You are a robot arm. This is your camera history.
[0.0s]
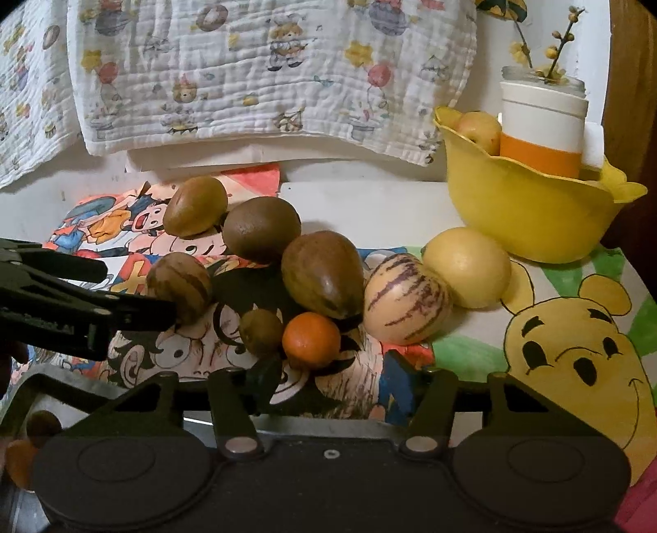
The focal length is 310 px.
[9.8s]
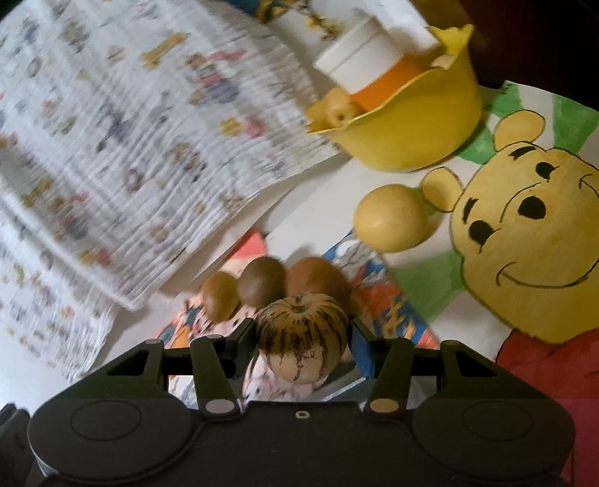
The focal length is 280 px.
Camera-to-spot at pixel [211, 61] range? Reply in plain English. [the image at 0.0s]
The camera is 24.4 centimeters from the spot at pixel [211, 61].

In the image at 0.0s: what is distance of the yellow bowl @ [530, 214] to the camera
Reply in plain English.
About 18.7 centimeters from the camera.

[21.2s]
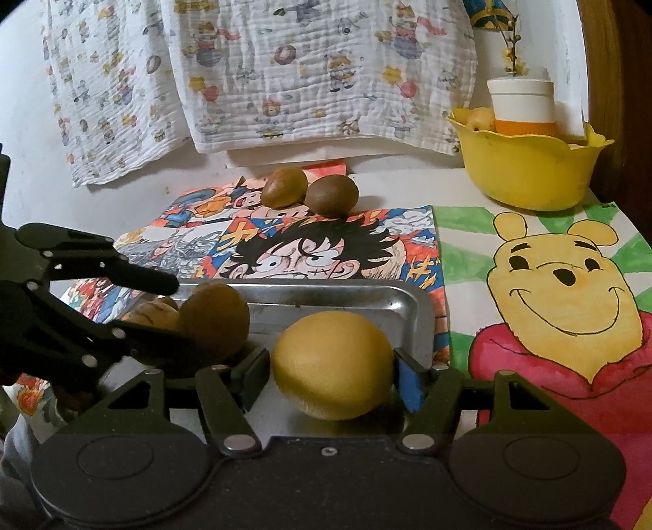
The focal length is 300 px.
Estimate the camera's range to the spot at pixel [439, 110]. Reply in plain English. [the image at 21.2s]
About 36.5 centimeters.

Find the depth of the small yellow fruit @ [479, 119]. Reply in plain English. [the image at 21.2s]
Roughly 30.8 centimeters.

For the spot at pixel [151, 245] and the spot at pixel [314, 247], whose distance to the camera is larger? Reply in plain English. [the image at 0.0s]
It would be the spot at pixel [151, 245].

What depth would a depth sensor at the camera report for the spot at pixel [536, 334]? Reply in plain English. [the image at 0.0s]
18.1 centimeters or so.

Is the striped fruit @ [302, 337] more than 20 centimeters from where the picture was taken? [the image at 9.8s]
No.

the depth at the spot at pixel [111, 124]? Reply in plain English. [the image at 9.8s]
Estimated at 28.8 centimeters.

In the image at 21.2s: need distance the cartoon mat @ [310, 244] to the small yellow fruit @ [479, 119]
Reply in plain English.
Just about 26.3 centimeters.

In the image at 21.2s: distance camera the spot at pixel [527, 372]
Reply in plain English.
About 15.2 centimeters.

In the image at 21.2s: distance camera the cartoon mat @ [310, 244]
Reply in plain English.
Maybe 32.2 centimeters.

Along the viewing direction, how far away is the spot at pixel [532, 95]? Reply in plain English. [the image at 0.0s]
It's 16.1 centimeters away.

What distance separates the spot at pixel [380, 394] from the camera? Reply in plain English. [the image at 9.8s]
6.1 centimeters from the camera.

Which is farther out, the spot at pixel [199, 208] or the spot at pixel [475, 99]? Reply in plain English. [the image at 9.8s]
The spot at pixel [199, 208], by depth.

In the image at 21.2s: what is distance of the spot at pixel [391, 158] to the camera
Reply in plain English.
It's about 45.4 centimeters away.

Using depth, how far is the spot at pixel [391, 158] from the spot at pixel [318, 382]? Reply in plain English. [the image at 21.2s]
Around 42.7 centimeters, point to point.

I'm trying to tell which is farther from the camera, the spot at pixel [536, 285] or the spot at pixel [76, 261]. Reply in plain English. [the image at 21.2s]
The spot at pixel [536, 285] is the farther one.

